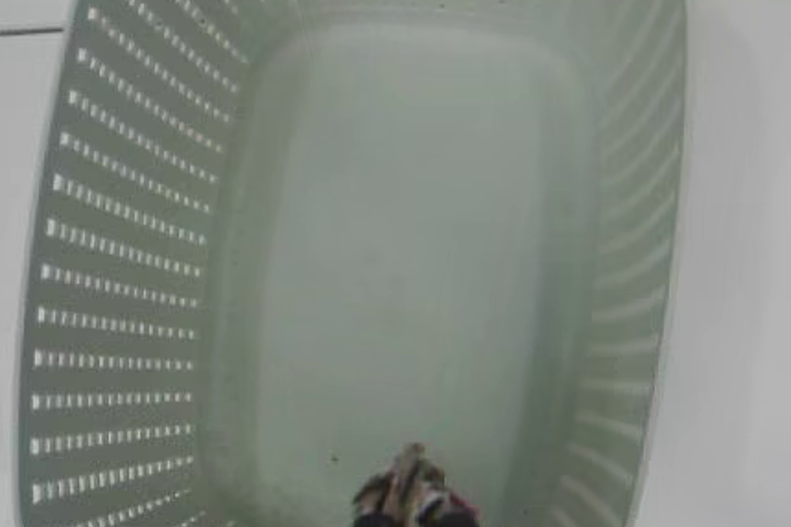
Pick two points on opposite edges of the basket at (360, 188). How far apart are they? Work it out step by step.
Physical size ≈ 15.9 cm
Opposite edges: (24, 311), (664, 311)
Size in the image = 664 − 24 = 640 px
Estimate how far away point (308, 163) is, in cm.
31.3
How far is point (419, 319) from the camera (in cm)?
30.5
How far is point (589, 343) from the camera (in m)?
0.288
